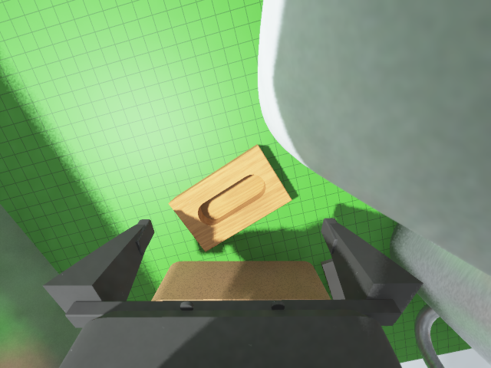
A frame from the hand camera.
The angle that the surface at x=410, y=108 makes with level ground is 90°.
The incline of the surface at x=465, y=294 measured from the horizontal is 89°.
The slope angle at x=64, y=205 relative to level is 0°.
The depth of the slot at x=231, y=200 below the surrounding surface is 1.2 cm.
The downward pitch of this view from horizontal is 77°.
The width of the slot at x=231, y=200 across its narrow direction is 1.9 cm.
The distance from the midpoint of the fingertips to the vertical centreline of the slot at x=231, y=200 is 1.0 cm.
